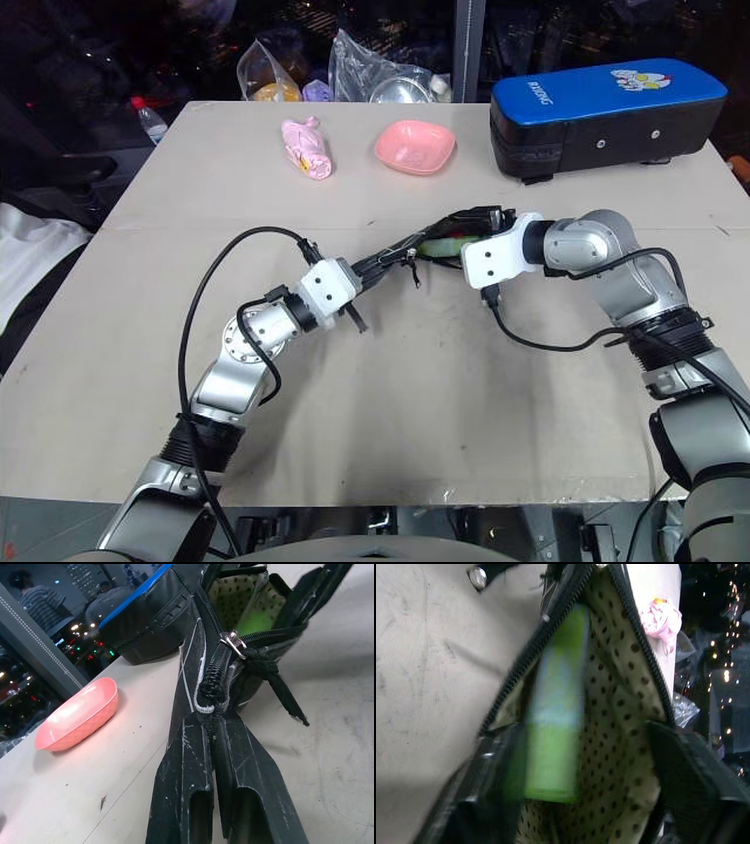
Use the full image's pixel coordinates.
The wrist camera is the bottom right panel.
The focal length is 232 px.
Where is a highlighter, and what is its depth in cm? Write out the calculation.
Position in the image: (555, 710)
Edges: (530, 700), (584, 705)
Span in pixels = √((584 - 530)² + (705 - 700)²) = 54 px
Actual span ≈ 2.6 cm
Distance from the camera = focal length · actual span / span in pixels = 232 · 2.6 / 54 = 11.2 cm
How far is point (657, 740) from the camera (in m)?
0.090
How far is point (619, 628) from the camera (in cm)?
9.2
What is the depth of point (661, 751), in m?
0.088
